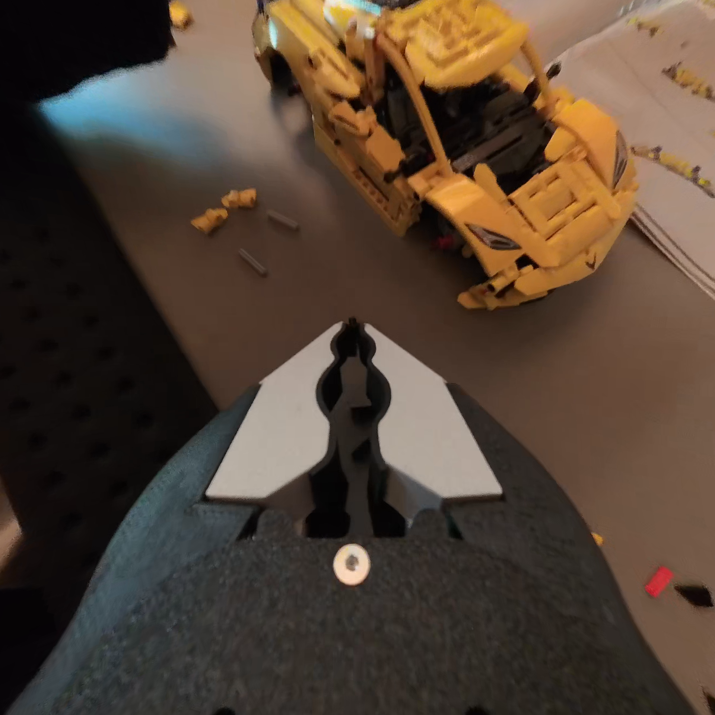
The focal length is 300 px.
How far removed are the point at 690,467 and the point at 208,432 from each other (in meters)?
0.24

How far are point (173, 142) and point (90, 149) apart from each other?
5.9cm

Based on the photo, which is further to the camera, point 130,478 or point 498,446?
point 130,478

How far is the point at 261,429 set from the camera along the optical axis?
7.9cm

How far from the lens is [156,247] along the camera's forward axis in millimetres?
199

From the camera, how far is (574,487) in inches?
6.46

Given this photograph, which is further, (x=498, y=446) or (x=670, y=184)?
(x=670, y=184)

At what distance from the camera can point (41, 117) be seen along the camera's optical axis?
0.745 feet

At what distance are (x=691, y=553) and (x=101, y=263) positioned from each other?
0.36 m

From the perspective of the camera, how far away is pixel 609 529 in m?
0.16

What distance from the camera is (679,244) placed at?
20.1cm

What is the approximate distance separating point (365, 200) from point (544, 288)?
0.13 m

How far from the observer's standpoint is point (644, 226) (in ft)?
0.67

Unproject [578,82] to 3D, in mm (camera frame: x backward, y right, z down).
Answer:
(-221, 163, -202)

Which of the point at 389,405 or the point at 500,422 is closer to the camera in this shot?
the point at 389,405

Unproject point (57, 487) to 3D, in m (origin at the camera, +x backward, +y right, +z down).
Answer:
(-0.142, -0.143, 0.062)

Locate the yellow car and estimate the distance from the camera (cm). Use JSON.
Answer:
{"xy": [483, 162], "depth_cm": 16.8}

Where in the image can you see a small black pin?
(353, 323)

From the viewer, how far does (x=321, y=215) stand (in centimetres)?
20.8
